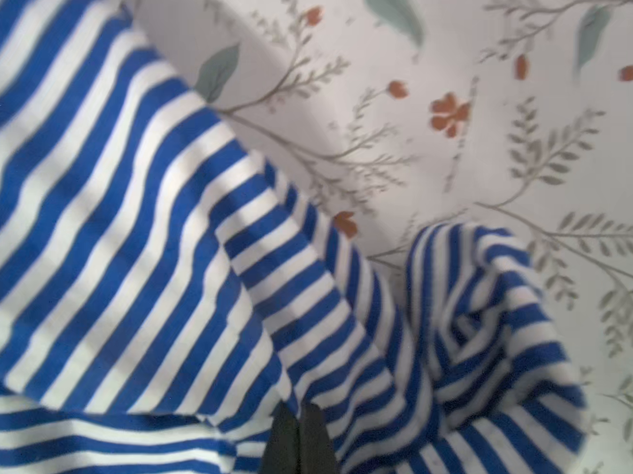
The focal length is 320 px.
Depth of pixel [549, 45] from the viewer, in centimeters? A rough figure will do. The depth is 14 centimeters.
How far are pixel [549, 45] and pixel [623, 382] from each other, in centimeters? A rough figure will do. Around 14 centimeters, point to point.
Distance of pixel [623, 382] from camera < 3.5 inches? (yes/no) no
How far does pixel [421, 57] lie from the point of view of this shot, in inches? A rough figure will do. About 5 inches.
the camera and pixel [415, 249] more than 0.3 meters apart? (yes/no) no
